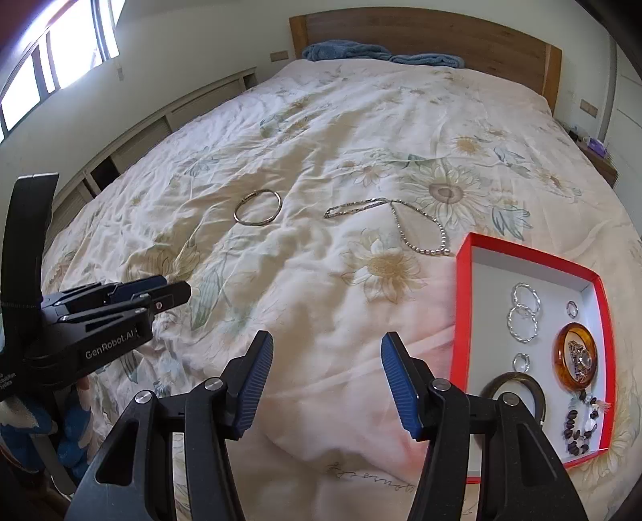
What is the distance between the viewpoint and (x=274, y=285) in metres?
0.256

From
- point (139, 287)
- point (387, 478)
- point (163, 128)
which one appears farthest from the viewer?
point (163, 128)

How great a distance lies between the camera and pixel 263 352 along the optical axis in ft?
0.341

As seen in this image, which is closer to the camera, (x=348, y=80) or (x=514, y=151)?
(x=514, y=151)

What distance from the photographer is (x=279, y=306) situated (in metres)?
0.231

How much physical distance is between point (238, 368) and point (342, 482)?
14.0 cm

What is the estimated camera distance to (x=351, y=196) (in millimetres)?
322

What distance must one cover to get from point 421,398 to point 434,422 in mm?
10

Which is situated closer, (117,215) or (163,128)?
(117,215)

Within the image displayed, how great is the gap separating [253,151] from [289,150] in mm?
116

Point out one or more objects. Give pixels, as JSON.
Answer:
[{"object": "silver chain necklace", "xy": [395, 223]}, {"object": "thin metal bangle", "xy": [257, 206]}, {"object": "dark bangle", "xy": [512, 391]}, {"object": "wooden headboard", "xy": [421, 34]}, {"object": "amber bangle", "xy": [576, 354]}, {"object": "bead bracelet", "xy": [578, 425]}]

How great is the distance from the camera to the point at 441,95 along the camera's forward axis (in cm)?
63.3

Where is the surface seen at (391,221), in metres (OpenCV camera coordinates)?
(0.073, -0.058, 0.271)

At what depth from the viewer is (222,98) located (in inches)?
56.99

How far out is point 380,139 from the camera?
1.372 ft

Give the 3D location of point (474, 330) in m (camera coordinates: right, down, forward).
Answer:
(0.131, 0.051, 0.190)

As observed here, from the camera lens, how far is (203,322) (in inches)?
9.22

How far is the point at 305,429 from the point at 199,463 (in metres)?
0.144
